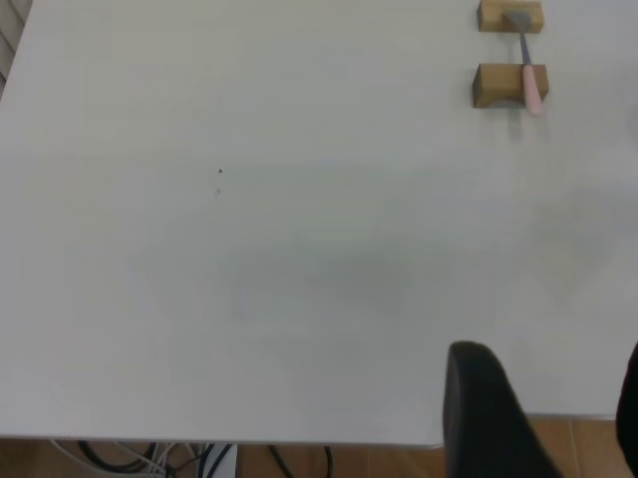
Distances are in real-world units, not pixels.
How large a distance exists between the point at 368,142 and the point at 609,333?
0.866ft

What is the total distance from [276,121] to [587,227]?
29.8 cm

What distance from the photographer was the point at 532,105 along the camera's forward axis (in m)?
0.551

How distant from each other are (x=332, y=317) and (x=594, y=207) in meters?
0.252

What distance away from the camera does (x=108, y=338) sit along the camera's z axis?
0.493 m

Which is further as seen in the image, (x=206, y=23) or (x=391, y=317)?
(x=206, y=23)

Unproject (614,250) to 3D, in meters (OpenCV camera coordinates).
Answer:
(0.245, 0.003, 0.523)

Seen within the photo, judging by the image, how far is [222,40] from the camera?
63.6 centimetres

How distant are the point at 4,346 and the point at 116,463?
3.080 ft

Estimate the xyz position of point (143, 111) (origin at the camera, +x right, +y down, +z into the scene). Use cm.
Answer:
(-17.7, -13.2, 59.6)

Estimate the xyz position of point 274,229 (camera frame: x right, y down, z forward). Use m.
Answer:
(-0.045, -0.015, 0.536)

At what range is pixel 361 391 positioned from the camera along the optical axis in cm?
47.1

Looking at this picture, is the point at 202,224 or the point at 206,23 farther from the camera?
the point at 206,23

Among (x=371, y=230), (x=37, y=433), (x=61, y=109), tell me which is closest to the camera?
(x=37, y=433)

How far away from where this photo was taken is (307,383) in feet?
1.557

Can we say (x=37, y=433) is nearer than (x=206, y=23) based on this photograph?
Yes

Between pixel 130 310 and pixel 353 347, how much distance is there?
0.185 m

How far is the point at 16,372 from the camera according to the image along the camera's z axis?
1.579 ft

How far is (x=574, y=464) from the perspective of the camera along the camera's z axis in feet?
4.276

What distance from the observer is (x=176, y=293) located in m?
0.510

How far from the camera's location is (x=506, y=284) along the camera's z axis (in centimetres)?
51.0

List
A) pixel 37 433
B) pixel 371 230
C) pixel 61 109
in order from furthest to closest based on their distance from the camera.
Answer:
1. pixel 61 109
2. pixel 371 230
3. pixel 37 433

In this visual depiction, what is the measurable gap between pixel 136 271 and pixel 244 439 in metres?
0.171
